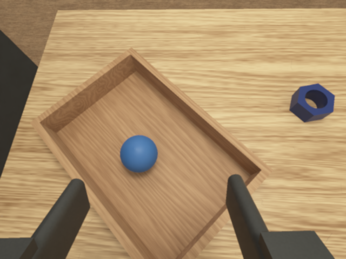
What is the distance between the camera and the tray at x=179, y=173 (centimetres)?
23.2 centimetres, roughly.
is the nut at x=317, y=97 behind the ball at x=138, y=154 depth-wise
yes
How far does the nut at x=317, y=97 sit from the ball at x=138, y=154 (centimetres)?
The distance is about 22.3 centimetres.
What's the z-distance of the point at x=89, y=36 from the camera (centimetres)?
The camera is 31.6 centimetres from the point at x=89, y=36.
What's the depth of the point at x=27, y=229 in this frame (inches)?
Around 8.7 inches.
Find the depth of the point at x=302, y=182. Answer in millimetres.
225 millimetres from the camera.
